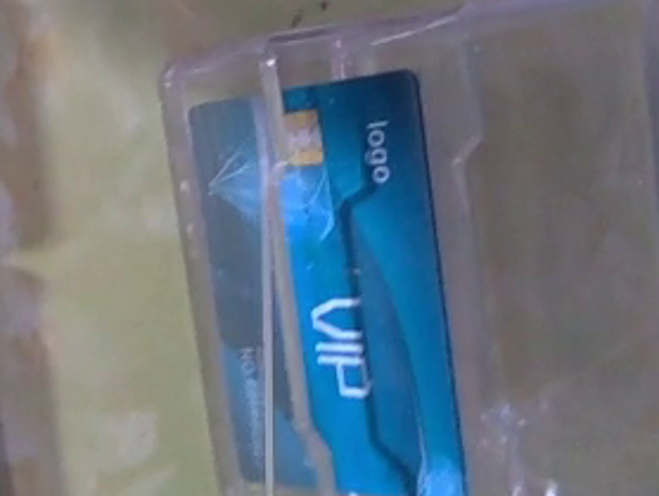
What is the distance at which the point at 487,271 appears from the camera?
0.230 metres

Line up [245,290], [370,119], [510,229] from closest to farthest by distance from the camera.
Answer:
[370,119] → [245,290] → [510,229]

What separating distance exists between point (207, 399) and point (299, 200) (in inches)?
2.29

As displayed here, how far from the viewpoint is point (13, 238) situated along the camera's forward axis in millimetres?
205

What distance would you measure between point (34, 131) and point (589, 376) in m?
0.148

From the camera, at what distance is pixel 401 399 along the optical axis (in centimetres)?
18.4

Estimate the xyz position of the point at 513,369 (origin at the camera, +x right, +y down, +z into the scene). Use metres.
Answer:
(0.045, 0.030, 0.234)

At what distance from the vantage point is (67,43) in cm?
20.3

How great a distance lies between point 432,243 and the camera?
17.6 cm

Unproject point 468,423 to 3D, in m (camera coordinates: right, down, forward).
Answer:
(0.026, 0.033, 0.178)

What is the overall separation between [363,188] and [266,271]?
3.0cm

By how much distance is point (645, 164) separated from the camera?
0.775ft

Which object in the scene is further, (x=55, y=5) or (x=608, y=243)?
(x=608, y=243)

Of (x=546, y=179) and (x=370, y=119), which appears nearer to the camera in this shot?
(x=370, y=119)

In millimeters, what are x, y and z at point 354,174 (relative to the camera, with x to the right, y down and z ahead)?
(5, -14, 182)

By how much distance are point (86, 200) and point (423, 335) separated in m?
0.083

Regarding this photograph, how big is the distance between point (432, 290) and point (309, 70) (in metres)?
0.051

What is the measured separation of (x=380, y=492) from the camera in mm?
190

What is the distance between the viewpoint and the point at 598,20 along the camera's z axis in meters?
0.229

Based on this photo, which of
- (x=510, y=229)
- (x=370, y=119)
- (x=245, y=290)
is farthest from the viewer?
(x=510, y=229)

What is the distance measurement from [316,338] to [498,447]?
1.66 inches

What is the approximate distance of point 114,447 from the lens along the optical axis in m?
0.215

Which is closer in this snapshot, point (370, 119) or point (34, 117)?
point (370, 119)
